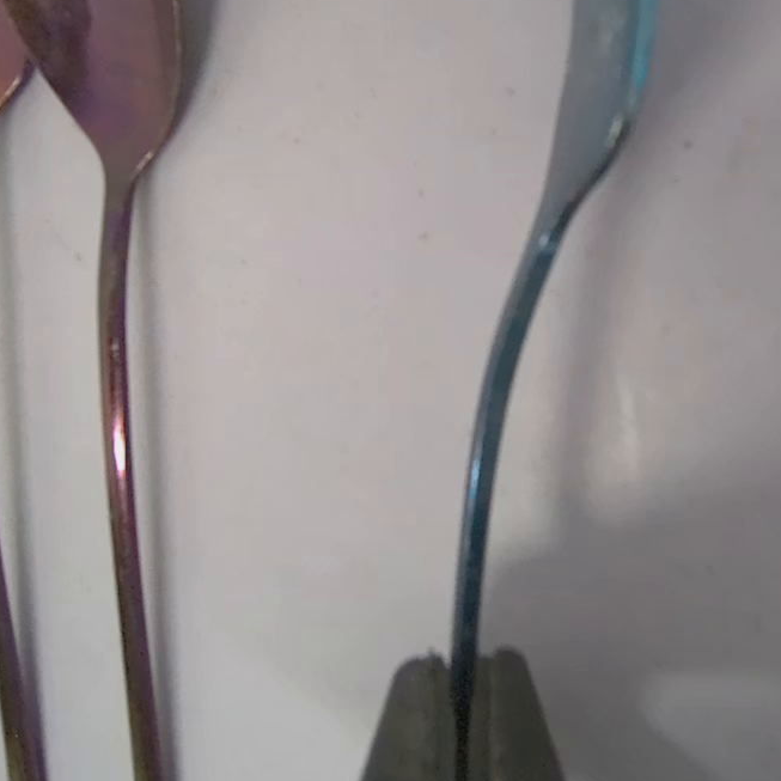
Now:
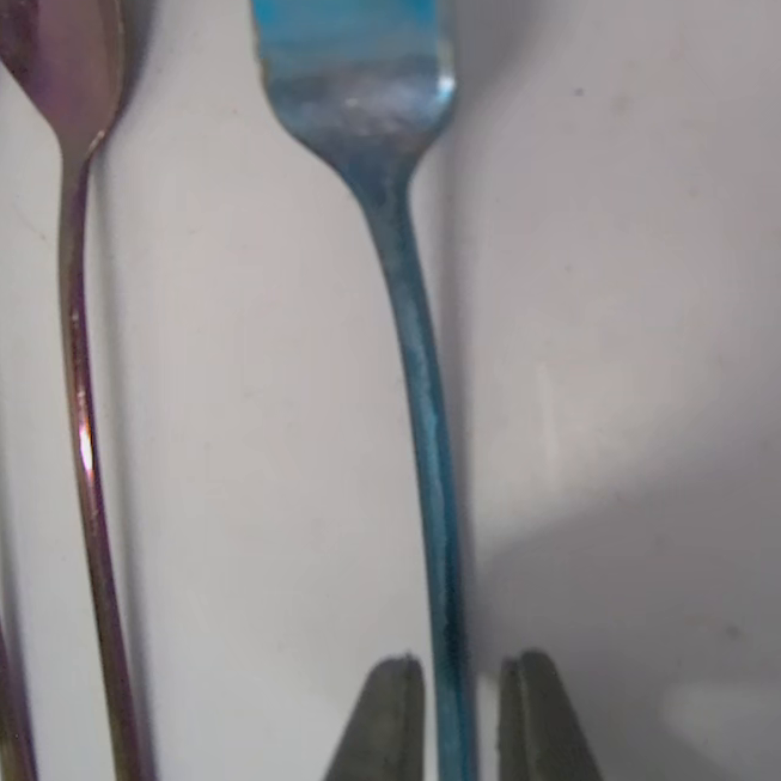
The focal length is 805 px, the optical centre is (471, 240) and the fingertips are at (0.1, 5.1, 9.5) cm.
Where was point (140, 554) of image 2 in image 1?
[172, 595]
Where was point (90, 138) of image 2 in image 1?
[136, 160]
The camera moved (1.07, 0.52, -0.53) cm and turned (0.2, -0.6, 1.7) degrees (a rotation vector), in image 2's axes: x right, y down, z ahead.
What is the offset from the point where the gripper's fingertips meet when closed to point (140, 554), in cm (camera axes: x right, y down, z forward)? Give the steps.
Match in image 1: (172, 595)
Lens distortion: small
Without the rotation = (172, 595) rotated by (-0.2, 0.6, -1.7) degrees = (192, 606)
Parallax in x = 192 - 140 = 52 px
Pixels from centre = 192 - 471 = -279 px
Depth = (focal length × move right - pixels from centre × move ahead) / parallax = (805 × 1.07 - (-279) × (-0.53)) / 52 = (861.35 - 147.87) / 52 = 713.48 / 52 = 13.7 cm
Right of the camera ≈ -5.6 cm
Down from the camera ≈ 5.0 cm
From the fingertips = (right, down, depth) - fingertips = (-5.6, 5.0, 13.7) - (0.1, 5.1, 9.5) = (-5.7, -0.1, 4.2) cm
Between the fingers? no
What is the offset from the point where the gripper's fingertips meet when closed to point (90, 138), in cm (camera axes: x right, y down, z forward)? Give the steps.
Match in image 1: (136, 160)
Lens distortion: small
Without the rotation = (136, 160) rotated by (-0.2, 0.6, -1.7) degrees = (144, 173)
Parallax in x = 144 - 90 = 54 px
Pixels from centre = 144 - 471 = -327 px
Depth = (focal length × move right - pixels from centre × move ahead) / parallax = (805 × 1.07 - (-327) × (-0.53)) / 54 = (861.35 - 173.31) / 54 = 688.04 / 54 = 12.7 cm
Right of the camera = (x - centre x) × depth / focal length = (90 - 471) × 12.7 / 805 = -6.0 cm
Down from the camera = (y - centre y) × depth / focal length = (138 - 240) × 12.7 / 805 = -1.6 cm
From the fingertips = (right, down, depth) - fingertips = (-6.0, -1.6, 12.7) - (0.1, 5.1, 9.5) = (-6.1, -6.7, 3.2) cm
Between the fingers? no
